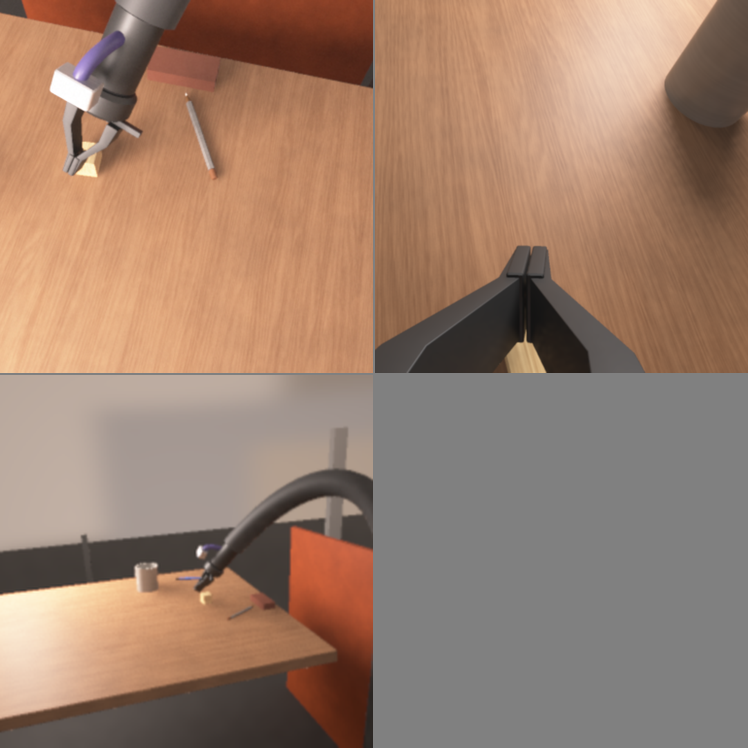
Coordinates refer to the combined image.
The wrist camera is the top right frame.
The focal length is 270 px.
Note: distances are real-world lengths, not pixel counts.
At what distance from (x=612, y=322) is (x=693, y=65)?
0.198 meters

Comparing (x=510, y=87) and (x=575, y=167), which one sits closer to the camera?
(x=575, y=167)

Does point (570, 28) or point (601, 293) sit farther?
point (570, 28)

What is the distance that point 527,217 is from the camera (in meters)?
0.167

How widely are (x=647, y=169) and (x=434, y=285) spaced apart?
0.159 meters

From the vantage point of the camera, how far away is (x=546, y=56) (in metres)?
0.239

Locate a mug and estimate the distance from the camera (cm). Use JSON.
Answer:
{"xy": [737, 60], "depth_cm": 18.8}

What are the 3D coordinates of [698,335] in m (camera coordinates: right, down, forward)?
(0.078, 0.086, 0.156)

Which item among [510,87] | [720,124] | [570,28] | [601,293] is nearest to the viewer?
[601,293]

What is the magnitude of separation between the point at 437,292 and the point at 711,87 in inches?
9.23

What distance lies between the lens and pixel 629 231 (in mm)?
177

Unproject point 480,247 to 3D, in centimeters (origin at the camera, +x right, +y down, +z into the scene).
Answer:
(-4.7, 3.5, 15.3)

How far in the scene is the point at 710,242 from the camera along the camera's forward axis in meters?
0.186

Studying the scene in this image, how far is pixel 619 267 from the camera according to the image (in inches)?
6.49

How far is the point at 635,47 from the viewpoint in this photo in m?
0.270

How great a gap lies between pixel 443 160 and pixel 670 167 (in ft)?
0.541

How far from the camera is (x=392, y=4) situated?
230 millimetres

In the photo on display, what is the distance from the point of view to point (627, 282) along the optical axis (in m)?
0.161
